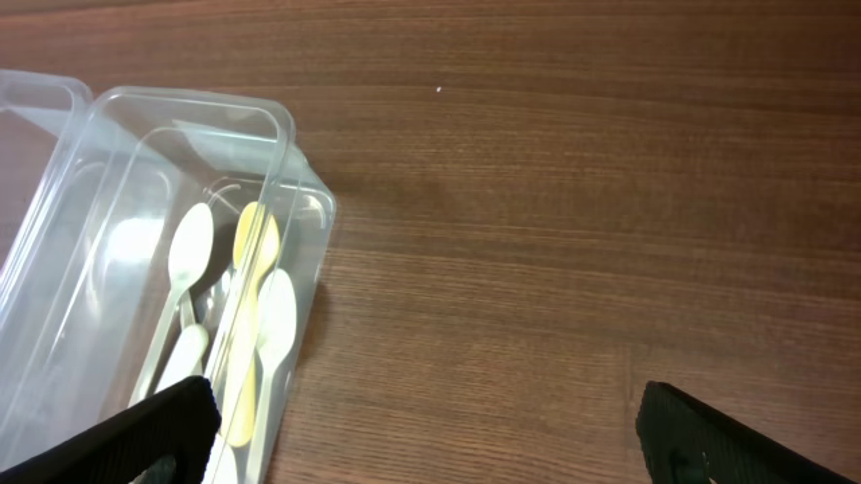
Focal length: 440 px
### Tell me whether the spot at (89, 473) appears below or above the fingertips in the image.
below

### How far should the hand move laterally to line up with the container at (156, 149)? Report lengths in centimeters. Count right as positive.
-18.3

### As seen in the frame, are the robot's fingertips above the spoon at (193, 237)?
no

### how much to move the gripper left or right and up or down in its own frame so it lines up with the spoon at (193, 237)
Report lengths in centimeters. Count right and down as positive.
-16.4, 5.2

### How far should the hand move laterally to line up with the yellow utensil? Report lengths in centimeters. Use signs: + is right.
-12.0

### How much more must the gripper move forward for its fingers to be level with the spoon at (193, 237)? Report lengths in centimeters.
20.3

